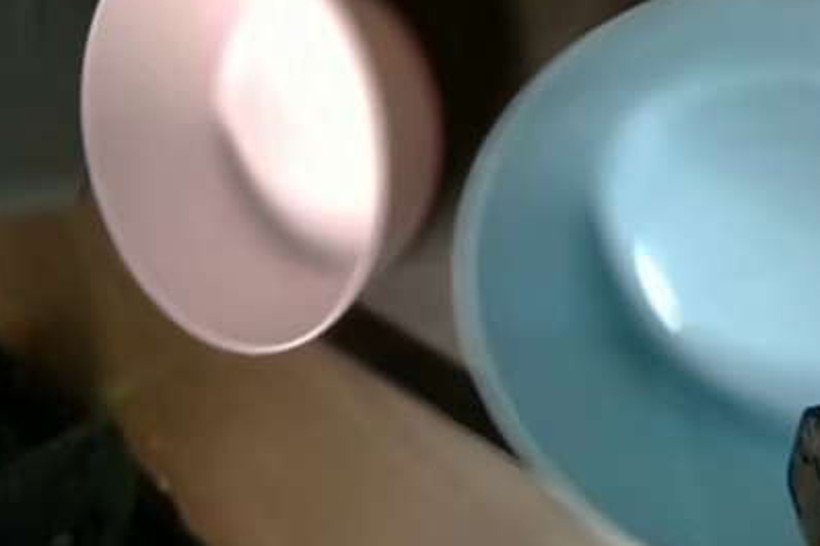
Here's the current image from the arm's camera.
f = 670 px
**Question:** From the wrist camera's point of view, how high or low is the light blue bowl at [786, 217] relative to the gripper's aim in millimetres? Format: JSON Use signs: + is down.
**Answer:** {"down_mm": -9}

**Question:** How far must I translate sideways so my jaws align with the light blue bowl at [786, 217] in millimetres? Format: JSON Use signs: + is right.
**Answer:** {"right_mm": 79}

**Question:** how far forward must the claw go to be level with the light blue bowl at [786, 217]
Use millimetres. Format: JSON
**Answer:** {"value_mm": 71}

